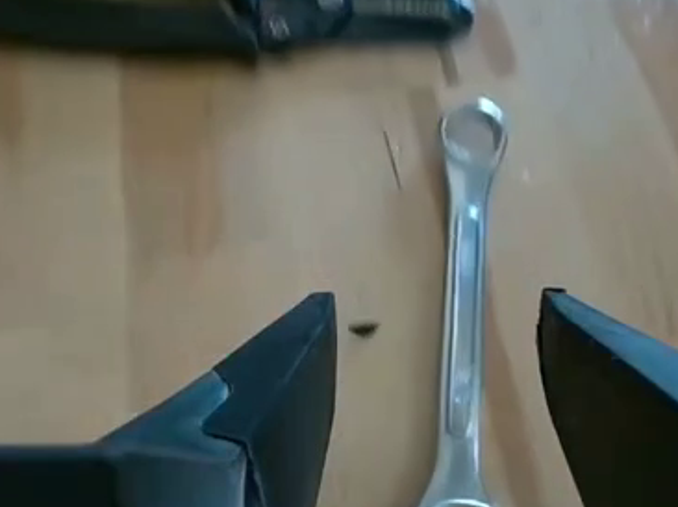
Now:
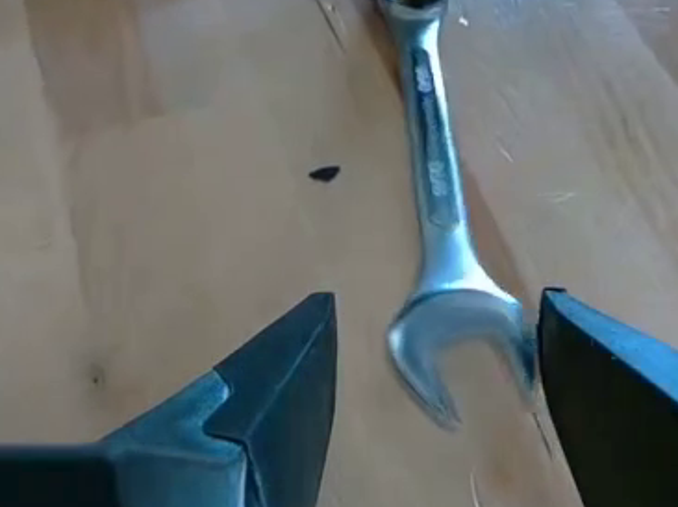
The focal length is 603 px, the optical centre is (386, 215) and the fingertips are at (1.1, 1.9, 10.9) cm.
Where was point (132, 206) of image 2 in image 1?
[184, 337]
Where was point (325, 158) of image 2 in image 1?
[366, 311]
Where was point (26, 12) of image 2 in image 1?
[121, 124]
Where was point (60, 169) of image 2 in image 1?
[127, 291]
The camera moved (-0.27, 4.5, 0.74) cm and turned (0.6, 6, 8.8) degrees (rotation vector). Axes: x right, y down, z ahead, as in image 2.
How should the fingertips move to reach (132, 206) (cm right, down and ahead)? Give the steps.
Match in image 1: (184, 337)
Lens distortion: small
Corrected for the turn = (184, 337) rotated by (-0.6, -6, -8.8) degrees = (133, 384)
Disparity in y = 384 − 206 = 178 px
Pixels from centre = 384 − 215 = 169 px
Depth = (focal length × move down − pixels from centre × move ahead) ÷ disparity = (603 × 4.5 − 169 × 0.74) ÷ 178 = (2713.5 − 125.06) ÷ 178 = 2588.44 ÷ 178 = 14.5 cm
Right of the camera = (x − centre x) × depth ÷ focal length = (132 − 386) × 14.5 ÷ 603 = -6.1 cm
Down from the camera = (y − centre y) × depth ÷ focal length = (206 − 215) × 14.5 ÷ 603 = -0.2 cm
From the fingertips = (right, down, depth) − fingertips = (-6.1, -0.2, 14.5) − (1.1, 1.9, 10.9) = (-7.2, -2.1, 3.6) cm
Would closing now pinch that exact spot? no
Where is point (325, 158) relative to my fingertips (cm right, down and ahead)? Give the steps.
Match in image 1: (366, 311)
Lens distortion: small
Corrected for the turn = (366, 311) rotated by (-0.6, -6, -8.8) degrees = (318, 325)
Disparity in y = 325 − 158 = 167 px
Pixels from centre = 325 − 215 = 110 px
Depth = (focal length × move down − pixels from centre × move ahead) ÷ disparity = (603 × 4.5 − 110 × 0.74) ÷ 167 = (2713.5 − 81.4) ÷ 167 = 2632.1 ÷ 167 = 15.8 cm
Right of the camera = (x − centre x) × depth ÷ focal length = (325 − 386) × 15.8 ÷ 603 = -1.6 cm
Down from the camera = (y − centre y) × depth ÷ focal length = (158 − 215) × 15.8 ÷ 603 = -1.5 cm
From the fingertips = (right, down, depth) − fingertips = (-1.6, -1.5, 15.8) − (1.1, 1.9, 10.9) = (-2.7, -3.4, 4.9) cm
Would closing now pinch that exact spot? no
